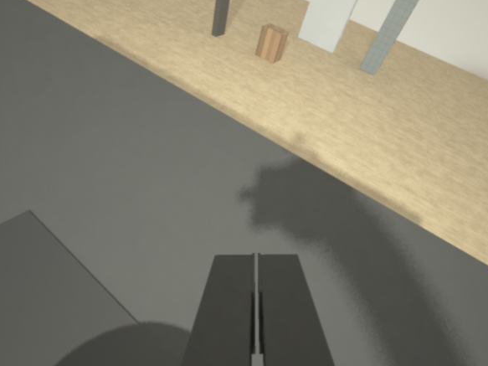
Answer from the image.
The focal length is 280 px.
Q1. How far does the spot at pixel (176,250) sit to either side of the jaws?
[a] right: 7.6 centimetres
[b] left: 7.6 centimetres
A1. b

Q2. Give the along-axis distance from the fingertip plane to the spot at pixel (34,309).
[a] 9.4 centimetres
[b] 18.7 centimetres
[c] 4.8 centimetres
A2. a

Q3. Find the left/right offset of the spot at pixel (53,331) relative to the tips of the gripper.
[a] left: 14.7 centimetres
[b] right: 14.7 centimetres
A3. a

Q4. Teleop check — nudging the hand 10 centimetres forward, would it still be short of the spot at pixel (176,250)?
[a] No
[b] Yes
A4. b

